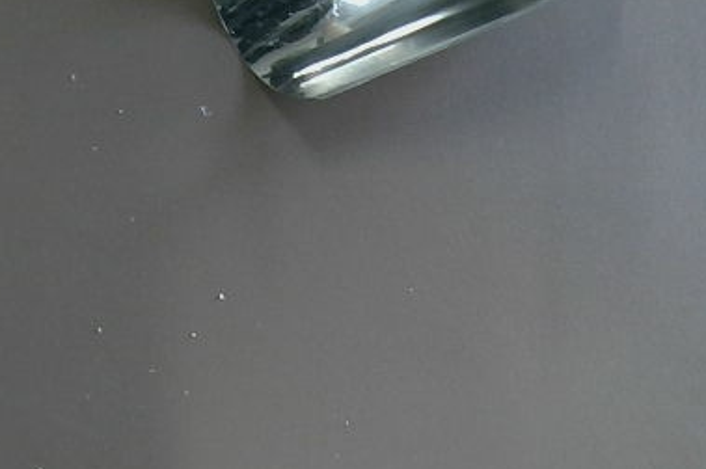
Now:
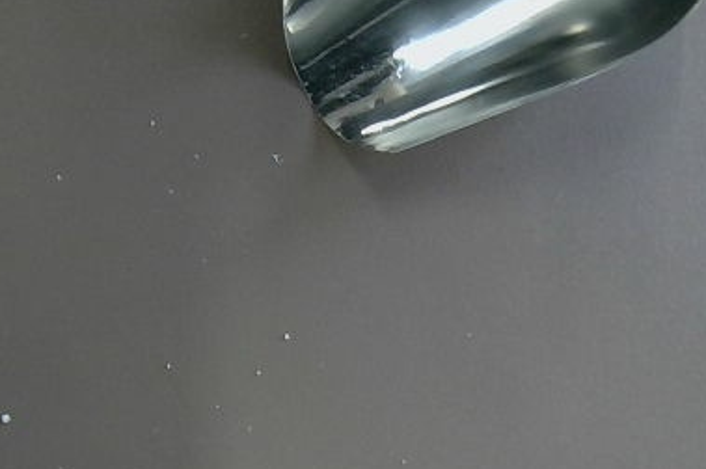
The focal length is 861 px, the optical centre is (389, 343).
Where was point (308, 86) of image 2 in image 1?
[233, 33]
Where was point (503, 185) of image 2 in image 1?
[441, 133]
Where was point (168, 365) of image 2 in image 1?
[99, 329]
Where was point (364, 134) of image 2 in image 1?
[297, 79]
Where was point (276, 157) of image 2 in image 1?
[204, 109]
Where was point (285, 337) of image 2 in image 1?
[220, 297]
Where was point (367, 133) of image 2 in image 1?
[302, 76]
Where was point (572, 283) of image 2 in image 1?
[516, 233]
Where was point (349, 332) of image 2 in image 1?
[286, 289]
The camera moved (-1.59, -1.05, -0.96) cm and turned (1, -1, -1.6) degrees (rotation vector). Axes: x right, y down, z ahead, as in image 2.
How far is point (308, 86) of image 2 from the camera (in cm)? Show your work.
Same point in image 1: (233, 33)
Lens distortion: small
Corrected for the turn = (233, 33) rotated by (-1, 1, 1.6) degrees = (258, 47)
Parallax in x = 258 - 308 = -50 px
Pixels from centre = 258 - 389 = -131 px
Depth = (focal length × move right - pixels from centre × move ahead) / parallax = (861 × (-1.59) - (-131) × (-0.96)) / (-50) = (-1368.99 - 125.76) / (-50) = -1494.75 / (-50) = 29.9 cm
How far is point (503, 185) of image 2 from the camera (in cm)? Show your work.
Same point in image 1: (441, 133)
Lens distortion: small
Corrected for the turn = (441, 133) rotated by (-1, 1, 1.6) degrees = (461, 150)
Parallax in x = 461 - 503 = -42 px
Pixels from centre = 461 - 389 = 72 px
Depth = (focal length × move right - pixels from centre × move ahead) / parallax = (861 × (-1.59) - 72 × (-0.96)) / (-42) = (-1368.99 - (-69.12)) / (-42) = -1299.87 / (-42) = 30.9 cm
